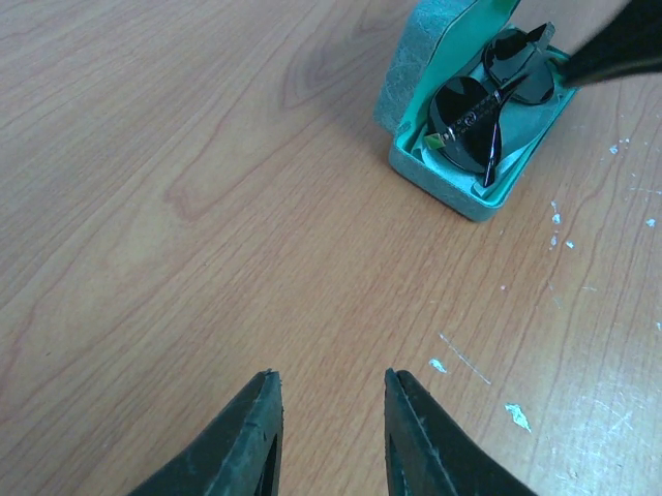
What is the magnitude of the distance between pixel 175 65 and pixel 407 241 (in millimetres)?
177

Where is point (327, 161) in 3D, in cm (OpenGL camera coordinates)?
(0.0, 4.8, -22.3)

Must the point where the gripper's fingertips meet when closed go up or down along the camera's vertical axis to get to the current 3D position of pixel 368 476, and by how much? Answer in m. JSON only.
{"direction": "down", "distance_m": 0.051}

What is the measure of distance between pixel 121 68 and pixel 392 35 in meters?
0.183

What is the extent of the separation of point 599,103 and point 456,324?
212mm

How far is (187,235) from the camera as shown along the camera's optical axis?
191 mm

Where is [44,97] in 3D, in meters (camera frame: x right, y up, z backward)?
(-0.156, 0.084, -0.221)

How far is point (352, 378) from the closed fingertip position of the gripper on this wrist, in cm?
7.6

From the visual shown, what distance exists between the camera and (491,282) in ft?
0.652

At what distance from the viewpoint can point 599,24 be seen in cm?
33.3

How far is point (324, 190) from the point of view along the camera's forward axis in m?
0.214

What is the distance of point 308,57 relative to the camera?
26.5 centimetres

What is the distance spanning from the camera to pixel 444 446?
0.061m

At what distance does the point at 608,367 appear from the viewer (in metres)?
0.184

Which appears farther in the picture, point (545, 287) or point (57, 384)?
point (545, 287)

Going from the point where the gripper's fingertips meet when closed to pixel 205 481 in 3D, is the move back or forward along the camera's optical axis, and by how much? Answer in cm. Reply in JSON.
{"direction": "back", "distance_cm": 4.2}

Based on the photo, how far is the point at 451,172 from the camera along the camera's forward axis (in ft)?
0.736

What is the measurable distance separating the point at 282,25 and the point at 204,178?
143 mm

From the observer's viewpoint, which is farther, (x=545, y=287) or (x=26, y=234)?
(x=545, y=287)

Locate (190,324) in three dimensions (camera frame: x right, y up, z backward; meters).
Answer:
(-0.058, -0.032, -0.171)

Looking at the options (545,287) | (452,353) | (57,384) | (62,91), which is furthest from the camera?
(62,91)

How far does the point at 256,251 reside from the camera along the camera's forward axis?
0.191 m

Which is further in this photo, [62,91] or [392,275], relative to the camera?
[62,91]

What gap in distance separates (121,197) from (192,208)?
0.114 ft

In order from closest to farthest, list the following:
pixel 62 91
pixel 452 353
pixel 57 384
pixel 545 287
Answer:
pixel 57 384, pixel 452 353, pixel 545 287, pixel 62 91

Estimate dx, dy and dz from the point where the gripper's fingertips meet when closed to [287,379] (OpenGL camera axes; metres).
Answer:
(-0.018, -0.018, -0.069)

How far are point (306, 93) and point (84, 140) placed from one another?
0.127 m
